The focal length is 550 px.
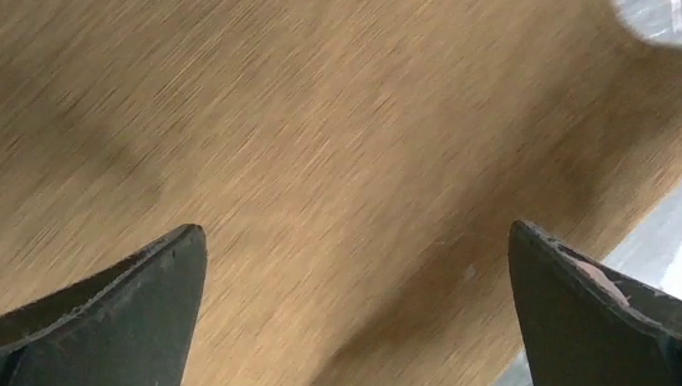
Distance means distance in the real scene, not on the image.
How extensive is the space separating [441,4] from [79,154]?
0.129 meters

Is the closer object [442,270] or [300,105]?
[300,105]

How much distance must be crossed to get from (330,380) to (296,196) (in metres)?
0.121

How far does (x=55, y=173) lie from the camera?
13.9 centimetres

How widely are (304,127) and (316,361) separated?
0.417 ft

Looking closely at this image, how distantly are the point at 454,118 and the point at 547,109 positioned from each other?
0.072m

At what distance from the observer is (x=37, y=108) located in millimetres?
128

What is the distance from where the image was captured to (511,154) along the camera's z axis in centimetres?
27.6

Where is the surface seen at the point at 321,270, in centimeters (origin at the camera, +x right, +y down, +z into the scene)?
(-0.8, 3.1, 22.8)

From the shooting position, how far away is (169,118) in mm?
150

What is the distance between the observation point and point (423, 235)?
266mm

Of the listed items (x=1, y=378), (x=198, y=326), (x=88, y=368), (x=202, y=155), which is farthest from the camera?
(x=198, y=326)

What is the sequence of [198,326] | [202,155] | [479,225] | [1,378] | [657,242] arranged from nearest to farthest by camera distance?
[1,378] → [202,155] → [198,326] → [479,225] → [657,242]

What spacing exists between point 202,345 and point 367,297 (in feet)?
0.275

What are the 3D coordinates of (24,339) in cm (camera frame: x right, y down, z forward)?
(-4.3, 2.0, 7.7)

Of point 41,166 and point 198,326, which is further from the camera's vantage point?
point 198,326

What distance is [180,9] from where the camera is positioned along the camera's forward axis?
0.137 meters

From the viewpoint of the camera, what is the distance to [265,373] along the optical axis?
0.790ft

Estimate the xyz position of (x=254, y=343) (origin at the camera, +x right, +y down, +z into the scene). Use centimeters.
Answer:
(-3.4, 6.0, 22.5)

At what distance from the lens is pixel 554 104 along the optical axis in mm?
277

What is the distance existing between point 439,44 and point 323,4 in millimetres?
60

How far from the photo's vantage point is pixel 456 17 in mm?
204
